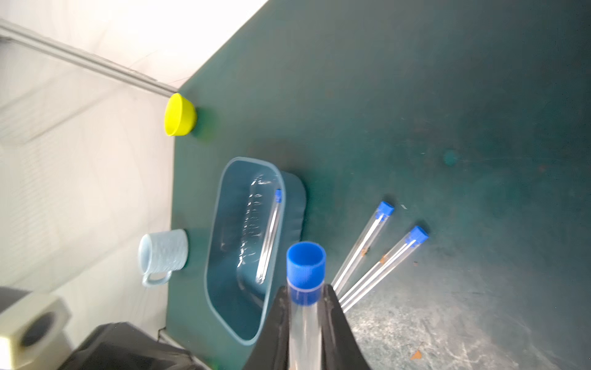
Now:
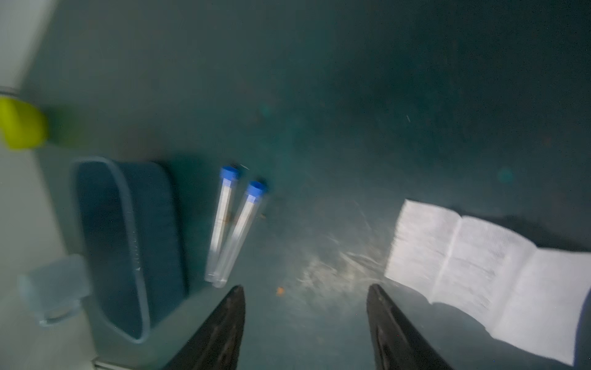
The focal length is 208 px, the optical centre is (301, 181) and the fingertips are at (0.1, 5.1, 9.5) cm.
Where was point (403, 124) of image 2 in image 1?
out of view
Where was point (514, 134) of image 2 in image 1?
out of view
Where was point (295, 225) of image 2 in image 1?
[461, 288]
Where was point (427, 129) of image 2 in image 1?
out of view
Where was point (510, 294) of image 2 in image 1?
out of view
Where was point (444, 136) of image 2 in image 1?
out of view
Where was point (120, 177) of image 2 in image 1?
[282, 185]
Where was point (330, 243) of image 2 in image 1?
[515, 327]
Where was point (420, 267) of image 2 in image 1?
out of view
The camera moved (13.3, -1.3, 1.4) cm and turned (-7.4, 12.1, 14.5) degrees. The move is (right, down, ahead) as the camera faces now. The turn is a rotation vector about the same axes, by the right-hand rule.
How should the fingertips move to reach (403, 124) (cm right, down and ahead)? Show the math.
Match in image 1: out of view, so can't triangulate
Depth by eye ≈ 16.9 cm
Right of the camera ≈ 8.3 cm
Down from the camera ≈ -4.3 cm
From the fingertips = (right, down, depth) − fingertips = (8.3, -4.3, 16.9) − (0.1, 5.1, 9.5) = (8.2, -9.4, 7.4) cm
Between the fingers? no
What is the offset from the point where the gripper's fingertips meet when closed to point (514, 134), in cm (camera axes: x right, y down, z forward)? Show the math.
Match in image 1: out of view, so can't triangulate
Depth by eye ≈ 14.0 cm
Right of the camera ≈ 14.4 cm
Down from the camera ≈ -2.9 cm
From the fingertips = (right, down, depth) − fingertips = (14.4, -2.9, 14.0) − (0.1, 5.1, 9.5) = (14.3, -8.0, 4.5) cm
Between the fingers? no
